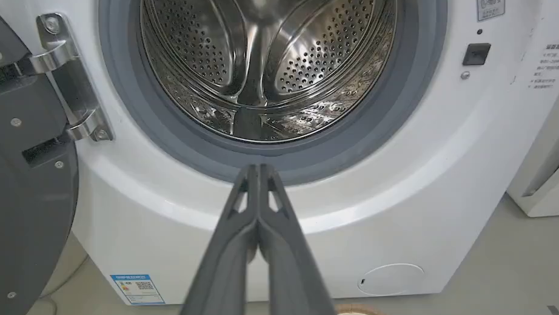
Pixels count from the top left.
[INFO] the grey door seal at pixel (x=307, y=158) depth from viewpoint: 406 mm.
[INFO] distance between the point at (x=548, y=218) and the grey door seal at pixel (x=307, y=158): 725 mm.
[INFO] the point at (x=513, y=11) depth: 278 mm.
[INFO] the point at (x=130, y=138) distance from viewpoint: 349 mm.
